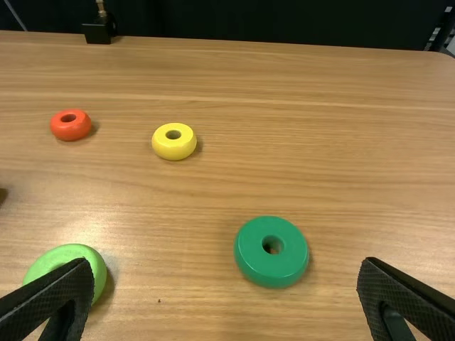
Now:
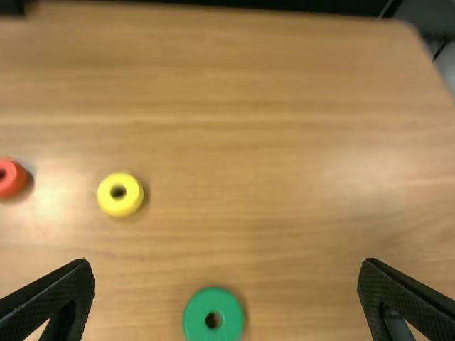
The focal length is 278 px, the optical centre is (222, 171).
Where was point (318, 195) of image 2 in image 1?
[378, 158]
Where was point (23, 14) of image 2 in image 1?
[109, 42]
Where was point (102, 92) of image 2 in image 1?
[163, 82]
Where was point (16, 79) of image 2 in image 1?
[95, 73]
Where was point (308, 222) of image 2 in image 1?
[370, 179]
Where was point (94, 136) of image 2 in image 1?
[153, 107]
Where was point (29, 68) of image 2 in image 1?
[106, 68]
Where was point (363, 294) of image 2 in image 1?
on the gripper
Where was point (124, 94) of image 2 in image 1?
[182, 84]
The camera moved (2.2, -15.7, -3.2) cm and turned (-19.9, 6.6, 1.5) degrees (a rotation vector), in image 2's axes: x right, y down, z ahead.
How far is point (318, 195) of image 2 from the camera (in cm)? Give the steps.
In image 1: (378, 158)
Lens distortion: small
Corrected for the turn = (378, 158) rotated by (19.9, -6.6, -1.5) degrees = (347, 55)
Shift in y = 55 - 195 = -140 px
Pixels from centre = 55 - 171 = -116 px
Depth = (focal length * move down - pixels from centre * move ahead) / shift = (278 * (-15.7) - (-116) * (-3.2)) / (-140) = (-4364.6 - 371.2) / (-140) = -4735.8 / (-140) = 33.8 cm
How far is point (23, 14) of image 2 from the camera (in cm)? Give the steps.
In image 1: (109, 42)
Lens distortion: small
Corrected for the turn = (109, 42) rotated by (19.9, -6.6, -1.5) degrees = (23, -116)
Shift in y = -116 - 14 = -130 px
Pixels from centre = -116 - 171 = -287 px
Depth = (focal length * move down - pixels from centre * move ahead) / shift = (278 * (-15.7) - (-287) * (-3.2)) / (-130) = (-4364.6 - 918.4) / (-130) = -5283 / (-130) = 40.6 cm
